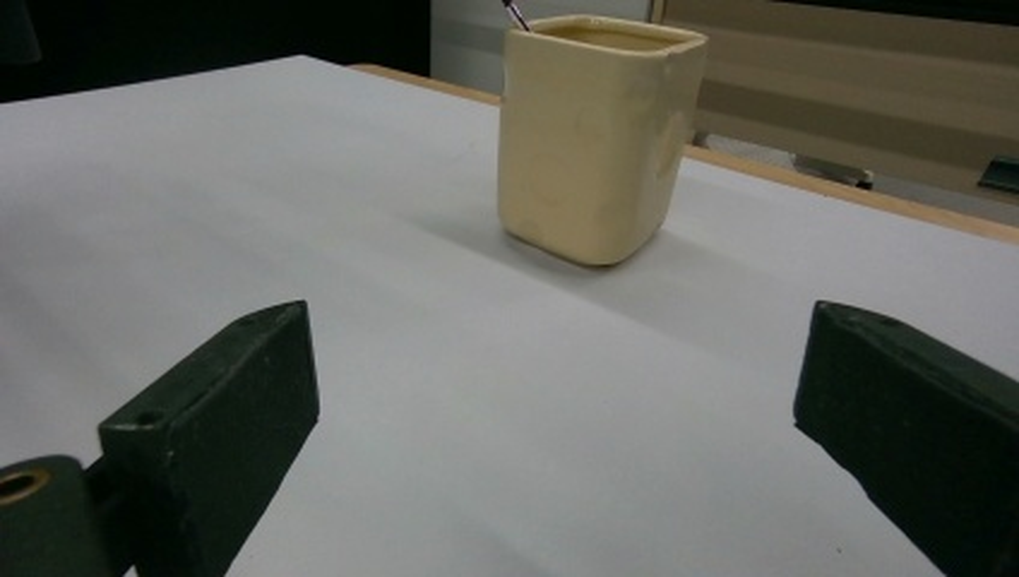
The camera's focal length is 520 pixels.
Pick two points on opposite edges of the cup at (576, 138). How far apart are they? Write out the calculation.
Physical span ≈ 9.4 cm
Endpoints: (499, 127), (680, 153)
Span in the image = sqrt((680 - 499)^2 + (153 - 127)^2) = 183 px
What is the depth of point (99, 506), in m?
0.056
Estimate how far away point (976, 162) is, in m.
1.127
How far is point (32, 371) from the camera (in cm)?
20.0
